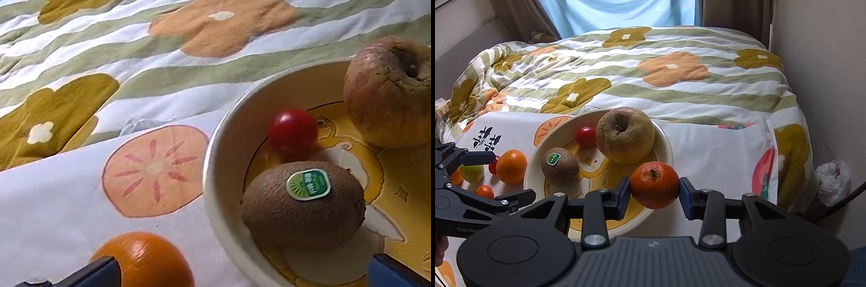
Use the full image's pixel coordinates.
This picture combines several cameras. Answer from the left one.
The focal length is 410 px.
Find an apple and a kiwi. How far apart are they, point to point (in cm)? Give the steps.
Apple: at (398, 93), depth ≈ 21.4 cm
Kiwi: at (303, 207), depth ≈ 19.4 cm
Gap in the image plane ≈ 8.4 cm
Depth gap = 21.4 - 19.4 = 2.0 cm
Straight-line distance = √(gap in the image plane² + depth gap²) = √(8.4² + 2.0²) = 8.6 cm
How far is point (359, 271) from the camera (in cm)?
20.5
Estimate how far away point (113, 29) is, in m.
0.812
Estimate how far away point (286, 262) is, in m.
0.213
